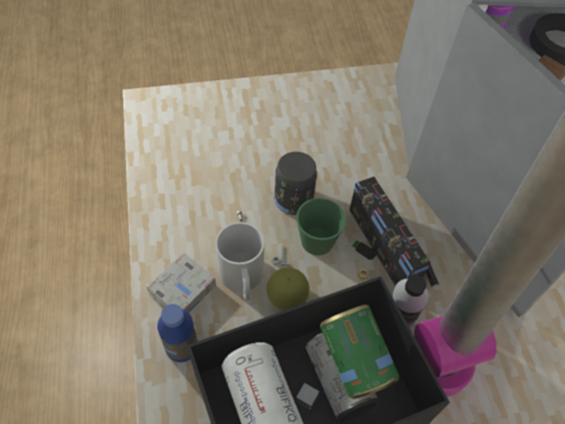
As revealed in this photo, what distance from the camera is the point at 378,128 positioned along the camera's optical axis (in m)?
1.197

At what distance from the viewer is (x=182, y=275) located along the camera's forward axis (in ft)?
3.175

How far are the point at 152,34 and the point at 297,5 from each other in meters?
0.663

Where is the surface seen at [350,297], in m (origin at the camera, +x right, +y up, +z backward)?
(0.103, -0.129, -0.890)

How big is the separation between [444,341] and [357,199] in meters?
0.312

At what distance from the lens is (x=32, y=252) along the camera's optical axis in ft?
6.307

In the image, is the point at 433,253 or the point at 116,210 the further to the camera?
the point at 116,210

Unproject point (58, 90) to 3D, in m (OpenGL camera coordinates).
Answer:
(-0.881, 0.478, -2.320)

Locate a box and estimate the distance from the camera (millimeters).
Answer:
[387,231], 960 millimeters

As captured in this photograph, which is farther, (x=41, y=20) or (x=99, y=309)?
(x=41, y=20)

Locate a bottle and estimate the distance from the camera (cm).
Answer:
(410, 298), 88.7 cm

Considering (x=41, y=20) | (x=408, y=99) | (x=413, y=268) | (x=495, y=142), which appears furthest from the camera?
(x=41, y=20)

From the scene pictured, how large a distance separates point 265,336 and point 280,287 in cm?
8.3

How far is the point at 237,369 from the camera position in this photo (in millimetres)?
785

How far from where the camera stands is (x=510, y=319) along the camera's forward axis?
97.7cm

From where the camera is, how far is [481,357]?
2.680 ft

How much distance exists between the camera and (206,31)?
254.0 centimetres

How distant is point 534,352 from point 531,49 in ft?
1.719

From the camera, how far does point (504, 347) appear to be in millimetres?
949
